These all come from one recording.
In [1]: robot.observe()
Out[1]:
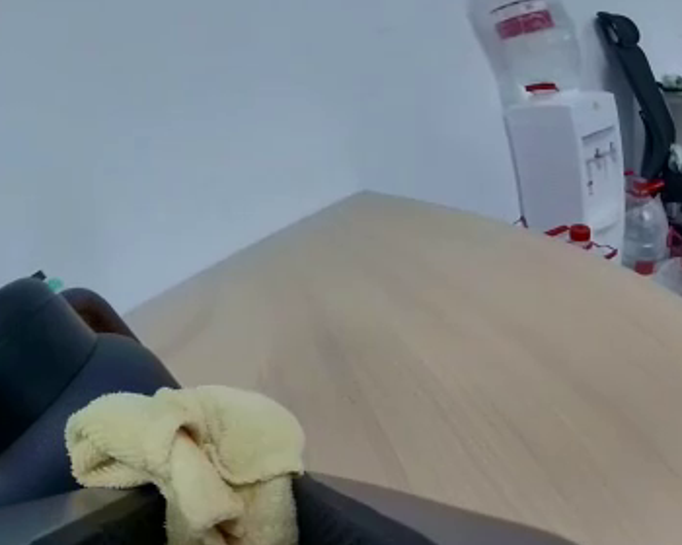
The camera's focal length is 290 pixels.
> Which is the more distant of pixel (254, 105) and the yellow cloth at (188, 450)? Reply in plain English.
Pixel (254, 105), by depth.
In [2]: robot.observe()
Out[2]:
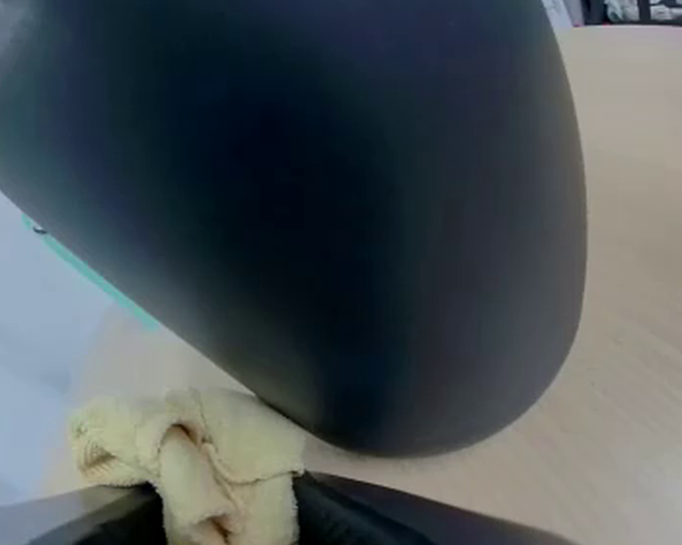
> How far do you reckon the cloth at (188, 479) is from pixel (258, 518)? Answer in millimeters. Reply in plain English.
About 29 millimeters apart.
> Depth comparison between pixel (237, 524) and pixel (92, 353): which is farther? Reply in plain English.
Pixel (92, 353), I'd say.
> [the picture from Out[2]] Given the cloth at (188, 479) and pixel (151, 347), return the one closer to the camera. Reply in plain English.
Should be the cloth at (188, 479).
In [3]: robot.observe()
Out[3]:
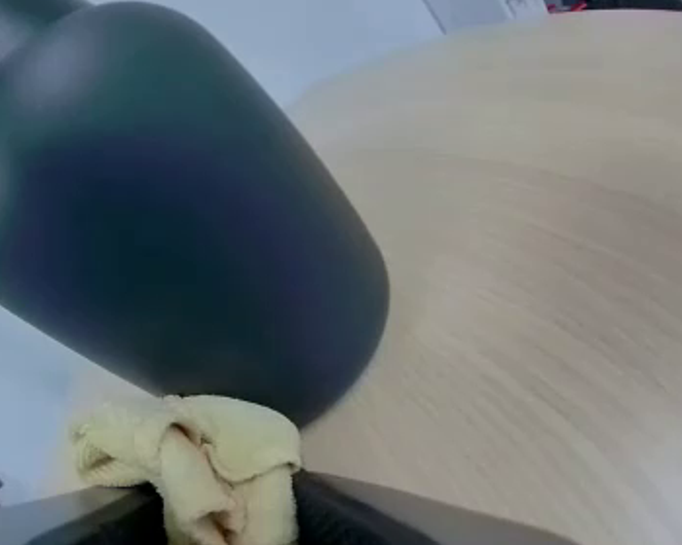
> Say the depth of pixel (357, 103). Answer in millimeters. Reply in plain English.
Maybe 474 millimeters.
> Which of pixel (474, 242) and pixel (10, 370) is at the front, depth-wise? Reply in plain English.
Pixel (474, 242) is closest.
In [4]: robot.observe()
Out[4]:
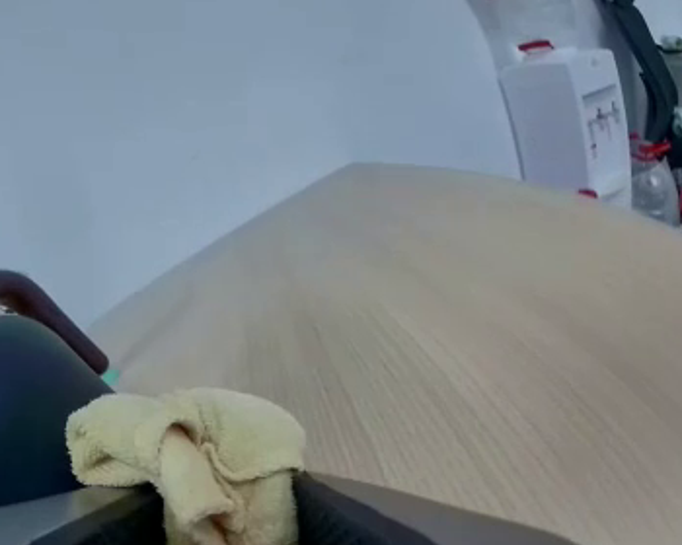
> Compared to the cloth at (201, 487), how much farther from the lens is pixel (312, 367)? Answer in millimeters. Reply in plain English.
Roughly 189 millimeters farther from the camera.
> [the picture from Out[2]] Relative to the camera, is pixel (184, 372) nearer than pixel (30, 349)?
Yes
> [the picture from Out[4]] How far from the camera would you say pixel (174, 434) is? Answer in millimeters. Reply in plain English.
About 71 millimeters.
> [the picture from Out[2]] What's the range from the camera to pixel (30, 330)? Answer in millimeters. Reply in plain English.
Depth: 652 millimeters.
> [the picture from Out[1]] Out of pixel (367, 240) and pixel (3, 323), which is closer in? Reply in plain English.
I'd say pixel (3, 323).
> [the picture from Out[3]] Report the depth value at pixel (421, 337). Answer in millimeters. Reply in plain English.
It's about 152 millimeters away.
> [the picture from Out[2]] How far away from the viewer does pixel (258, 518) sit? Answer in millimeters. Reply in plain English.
Its depth is about 73 millimeters.
